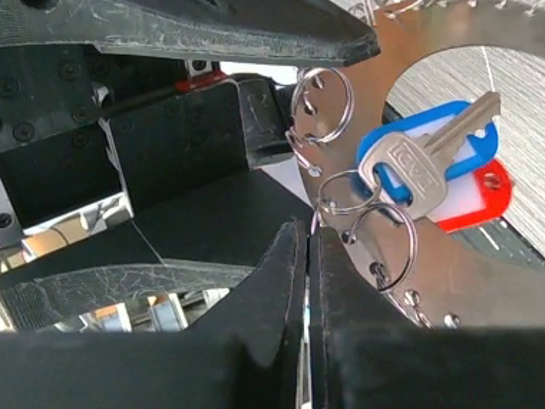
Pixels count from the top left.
[INFO] which farther the surface at x=7, y=155 vs the surface at x=91, y=340: The surface at x=7, y=155
[INFO] shallower of the surface at x=237, y=36 and the surface at x=319, y=300: The surface at x=319, y=300
[INFO] depth at the surface at x=138, y=135: 7.8in
[INFO] the surface at x=27, y=167 camera depth: 7.8in
[INFO] the surface at x=413, y=370 z-depth: 1.3in
